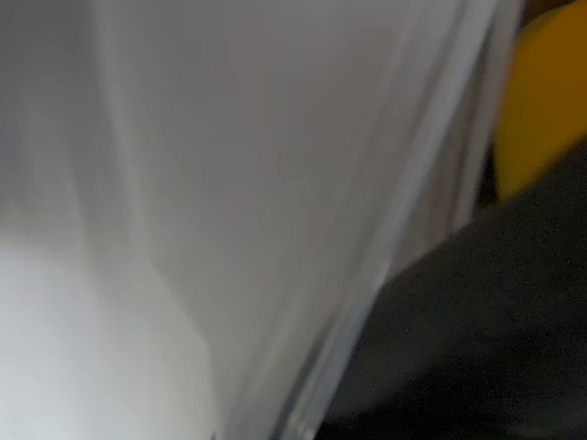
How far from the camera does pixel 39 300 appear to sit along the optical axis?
0.471 ft

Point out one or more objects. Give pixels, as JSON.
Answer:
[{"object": "zip-top bag", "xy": [294, 118]}]

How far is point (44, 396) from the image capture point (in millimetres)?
149

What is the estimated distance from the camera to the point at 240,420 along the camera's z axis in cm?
9.2

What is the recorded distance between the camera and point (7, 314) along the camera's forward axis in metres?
0.139
